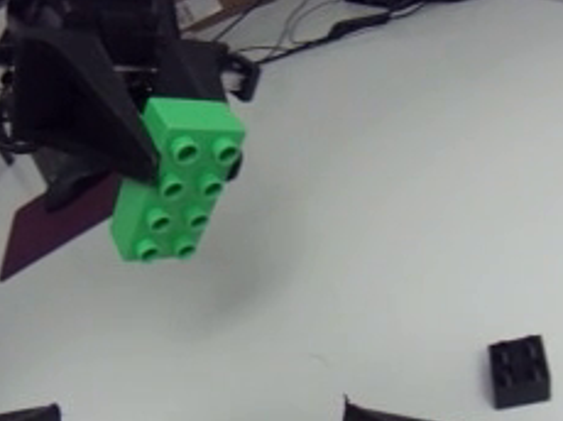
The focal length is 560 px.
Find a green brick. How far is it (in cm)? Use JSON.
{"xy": [177, 182], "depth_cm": 19.0}
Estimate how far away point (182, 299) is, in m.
0.476
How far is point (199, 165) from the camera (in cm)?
19.4
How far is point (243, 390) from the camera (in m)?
0.360
